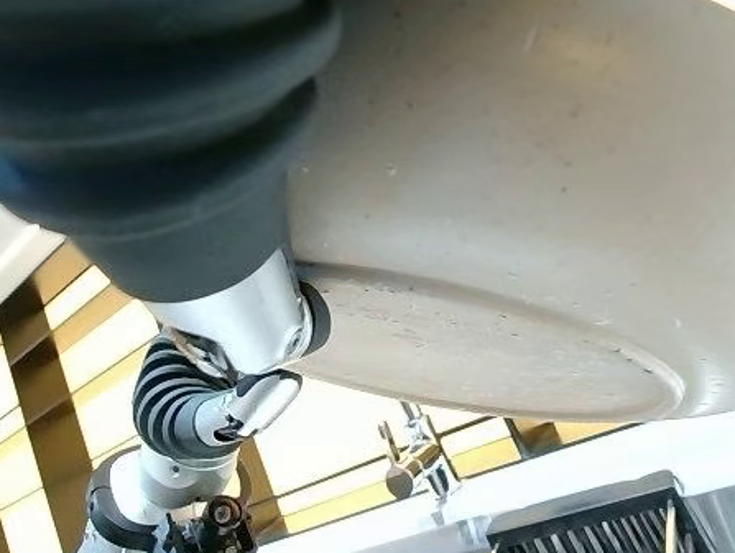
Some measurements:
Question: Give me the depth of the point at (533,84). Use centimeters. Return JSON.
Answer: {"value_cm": 9.6}

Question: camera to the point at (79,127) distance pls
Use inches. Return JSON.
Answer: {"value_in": 2.7}

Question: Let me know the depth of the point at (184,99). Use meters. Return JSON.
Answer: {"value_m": 0.067}

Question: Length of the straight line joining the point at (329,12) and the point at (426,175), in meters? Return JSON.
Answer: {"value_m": 0.052}

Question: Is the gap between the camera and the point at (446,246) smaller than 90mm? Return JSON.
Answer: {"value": false}

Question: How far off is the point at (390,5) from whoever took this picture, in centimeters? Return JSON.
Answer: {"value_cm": 8.5}

